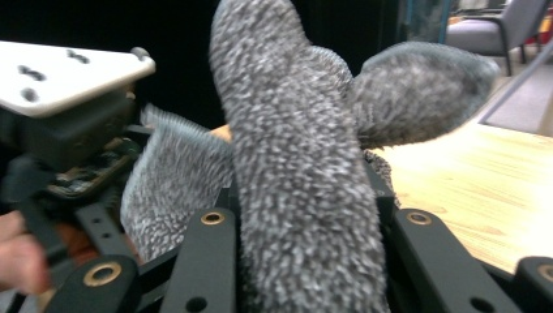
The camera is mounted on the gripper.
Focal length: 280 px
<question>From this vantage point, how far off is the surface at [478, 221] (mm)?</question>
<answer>The camera is separated from the surface at [478, 221] by 282 millimeters.</answer>
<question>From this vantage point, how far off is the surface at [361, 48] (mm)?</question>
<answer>The camera is separated from the surface at [361, 48] by 1316 millimeters.</answer>
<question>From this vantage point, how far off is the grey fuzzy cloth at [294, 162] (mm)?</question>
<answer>The camera is separated from the grey fuzzy cloth at [294, 162] by 68 millimeters.</answer>
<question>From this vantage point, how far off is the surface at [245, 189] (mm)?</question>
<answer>The camera is separated from the surface at [245, 189] by 73 millimeters.</answer>
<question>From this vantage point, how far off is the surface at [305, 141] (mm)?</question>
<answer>The camera is separated from the surface at [305, 141] by 71 millimeters.</answer>
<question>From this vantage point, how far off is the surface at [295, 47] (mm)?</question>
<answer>The camera is separated from the surface at [295, 47] by 82 millimeters.</answer>
